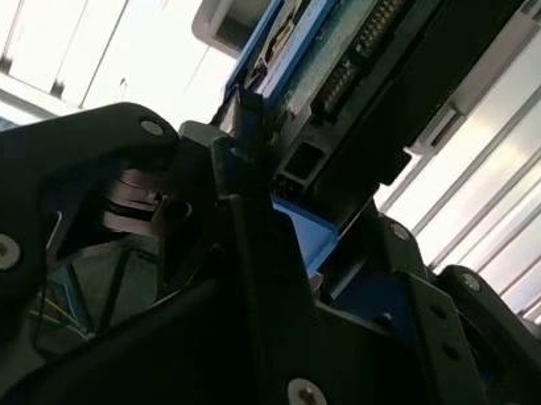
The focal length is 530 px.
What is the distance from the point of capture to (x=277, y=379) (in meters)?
0.069

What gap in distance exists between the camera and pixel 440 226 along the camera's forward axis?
46.9 centimetres

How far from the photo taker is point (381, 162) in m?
0.120

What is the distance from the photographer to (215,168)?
111 millimetres

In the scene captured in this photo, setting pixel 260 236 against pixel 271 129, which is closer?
pixel 260 236

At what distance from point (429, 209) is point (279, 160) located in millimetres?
361

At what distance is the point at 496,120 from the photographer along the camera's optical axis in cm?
41.2

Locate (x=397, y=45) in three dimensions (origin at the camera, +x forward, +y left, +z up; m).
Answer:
(0.109, -0.027, 0.033)

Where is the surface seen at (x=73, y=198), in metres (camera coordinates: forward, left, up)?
(0.095, 0.036, 0.001)

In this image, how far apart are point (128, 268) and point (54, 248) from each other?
1474 mm

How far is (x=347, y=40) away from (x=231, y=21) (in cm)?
25.0

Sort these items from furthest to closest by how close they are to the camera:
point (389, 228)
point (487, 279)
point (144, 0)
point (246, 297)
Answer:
point (487, 279)
point (144, 0)
point (389, 228)
point (246, 297)

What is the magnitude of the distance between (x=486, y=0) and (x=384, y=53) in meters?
0.022

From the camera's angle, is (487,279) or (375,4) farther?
(487,279)

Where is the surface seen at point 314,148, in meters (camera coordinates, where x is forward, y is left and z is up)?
(0.121, -0.010, 0.013)

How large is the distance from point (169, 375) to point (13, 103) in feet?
1.240

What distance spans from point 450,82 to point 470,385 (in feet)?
0.197

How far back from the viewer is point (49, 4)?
34.8cm

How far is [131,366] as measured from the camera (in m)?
0.069

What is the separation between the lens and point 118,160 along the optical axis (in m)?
0.101

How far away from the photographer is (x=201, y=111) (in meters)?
0.398

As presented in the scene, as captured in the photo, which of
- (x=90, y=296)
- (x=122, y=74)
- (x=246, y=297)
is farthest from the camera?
(x=90, y=296)

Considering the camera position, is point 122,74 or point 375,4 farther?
point 122,74
